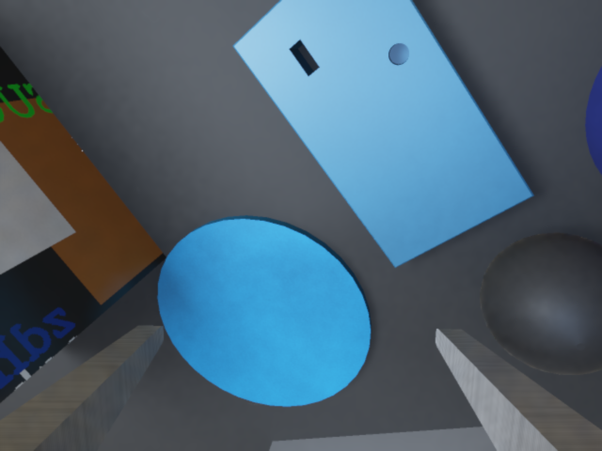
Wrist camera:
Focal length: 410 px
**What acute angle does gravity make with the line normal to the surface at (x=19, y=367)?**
90 degrees.

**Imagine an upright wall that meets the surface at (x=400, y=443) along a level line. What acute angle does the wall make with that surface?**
0 degrees.

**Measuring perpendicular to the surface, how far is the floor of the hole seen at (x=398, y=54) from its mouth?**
0.8 cm.

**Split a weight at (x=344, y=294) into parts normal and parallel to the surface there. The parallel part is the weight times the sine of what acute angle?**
0 degrees.

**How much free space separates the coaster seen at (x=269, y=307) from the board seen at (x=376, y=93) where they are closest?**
1.9 cm.

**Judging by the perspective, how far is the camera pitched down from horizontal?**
63 degrees.

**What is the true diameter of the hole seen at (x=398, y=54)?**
0.6 cm.

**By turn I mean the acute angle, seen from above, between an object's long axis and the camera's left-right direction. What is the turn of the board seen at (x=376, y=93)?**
52 degrees.

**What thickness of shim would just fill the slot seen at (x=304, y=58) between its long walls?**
0.5 cm.

